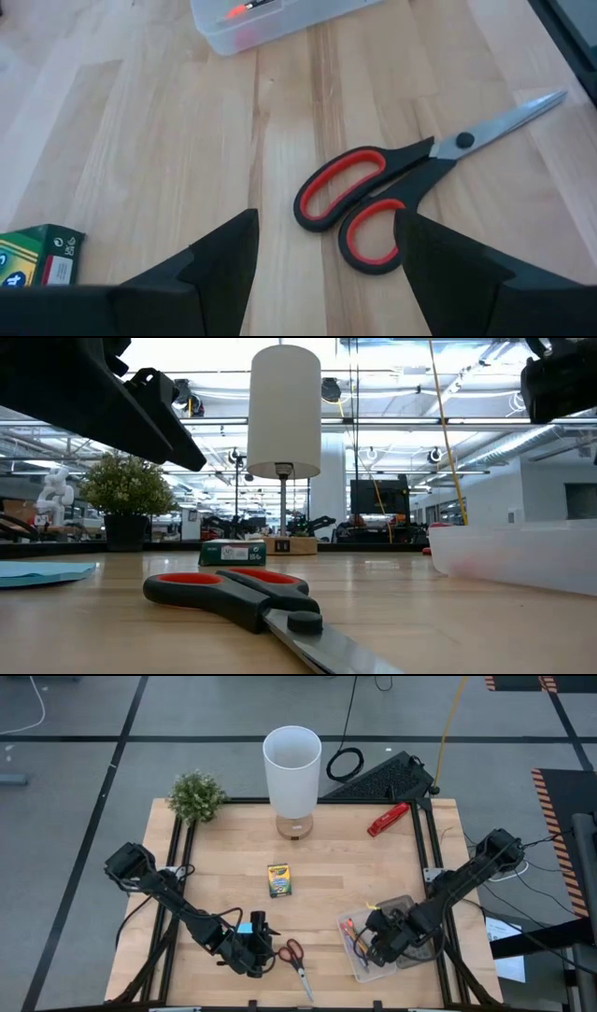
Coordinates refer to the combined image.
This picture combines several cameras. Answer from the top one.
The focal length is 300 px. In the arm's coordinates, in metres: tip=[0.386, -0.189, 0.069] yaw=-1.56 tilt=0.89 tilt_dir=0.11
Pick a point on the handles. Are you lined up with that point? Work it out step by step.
Handles: pixel (350, 190)
Spot straight below the gripper: (335, 268)
Offset right in the picture ≈ 0.012 m
Offset up in the picture ≈ 0.044 m
Picture right, in the arm's axes = (cos(yaw), sin(yaw)) = (cos(-1.56), sin(-1.56)) = (0.011, -1.000)
Picture up, in the arm's axes = (-sin(yaw), cos(yaw)) = (1.000, 0.011)
Move = offset right · picture right + offset up · picture up = 0.012 · (0.011, -1.000) + 0.044 · (1.000, 0.011) = (0.044, -0.012) m
New position = tip + move = (0.386, -0.189) + (0.044, -0.012) = (0.430, -0.201) m
Length of the move = √(0.044² + (-0.012)²) = 0.046 m
Lined up (within 0.02 m)? 0.046 ≥ 0.02, so no
